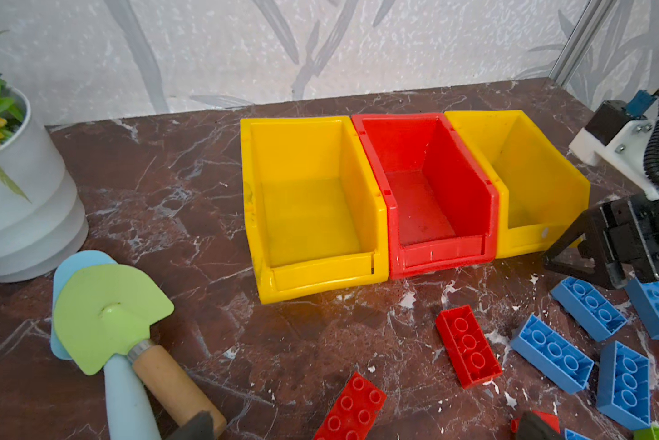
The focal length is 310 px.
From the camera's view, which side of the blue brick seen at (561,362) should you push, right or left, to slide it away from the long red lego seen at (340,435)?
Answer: Left.
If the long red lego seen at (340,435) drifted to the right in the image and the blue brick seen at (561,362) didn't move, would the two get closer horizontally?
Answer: Yes.
